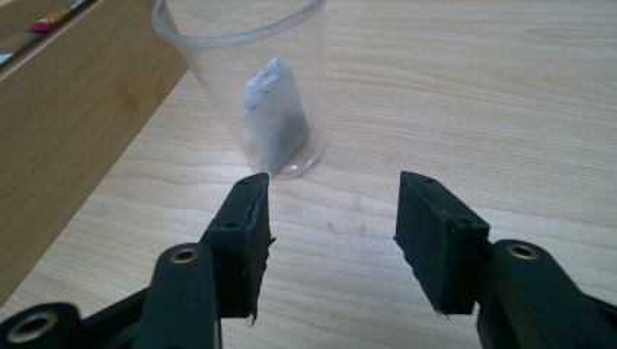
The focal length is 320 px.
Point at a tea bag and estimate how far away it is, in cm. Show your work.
Location: (275, 119)
Endpoints: (244, 124), (301, 107)
Apparent size = sqrt((301 - 244)**2 + (124 - 107)**2) = 59 px
Real size ~ 2.7 cm
Depth = focal length * real size / apparent size = 320 * 2.7 / 59 = 14.6 cm
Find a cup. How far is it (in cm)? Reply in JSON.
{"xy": [249, 42], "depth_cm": 10.3}
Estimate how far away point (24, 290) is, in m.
0.163
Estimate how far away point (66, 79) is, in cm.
17.0
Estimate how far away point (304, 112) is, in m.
0.148
